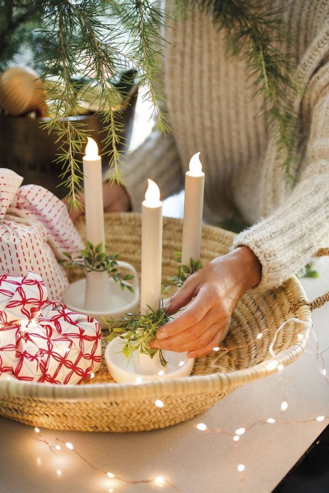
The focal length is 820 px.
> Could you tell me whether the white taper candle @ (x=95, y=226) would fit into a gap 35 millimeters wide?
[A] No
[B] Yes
[B] Yes
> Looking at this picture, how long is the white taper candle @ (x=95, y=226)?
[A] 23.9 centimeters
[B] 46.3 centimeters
[A] 23.9 centimeters
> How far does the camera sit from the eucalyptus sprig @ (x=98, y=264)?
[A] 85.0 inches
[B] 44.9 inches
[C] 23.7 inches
[B] 44.9 inches
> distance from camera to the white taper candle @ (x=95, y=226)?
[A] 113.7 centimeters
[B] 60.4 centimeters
[A] 113.7 centimeters
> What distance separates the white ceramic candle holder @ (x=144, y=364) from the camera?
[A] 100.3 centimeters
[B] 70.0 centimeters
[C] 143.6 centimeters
[A] 100.3 centimeters
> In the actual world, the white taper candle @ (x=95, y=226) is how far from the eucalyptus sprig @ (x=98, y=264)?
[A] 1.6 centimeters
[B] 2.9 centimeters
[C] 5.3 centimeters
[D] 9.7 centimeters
[C] 5.3 centimeters
